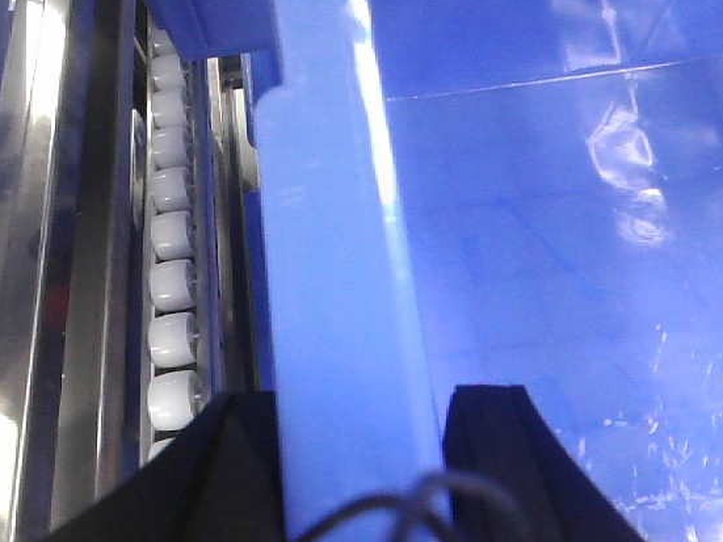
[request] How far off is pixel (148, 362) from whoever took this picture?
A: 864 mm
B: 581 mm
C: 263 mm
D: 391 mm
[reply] D: 391 mm
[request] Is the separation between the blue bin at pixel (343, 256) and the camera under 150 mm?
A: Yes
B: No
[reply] A: Yes
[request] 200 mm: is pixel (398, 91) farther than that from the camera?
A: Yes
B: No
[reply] A: Yes
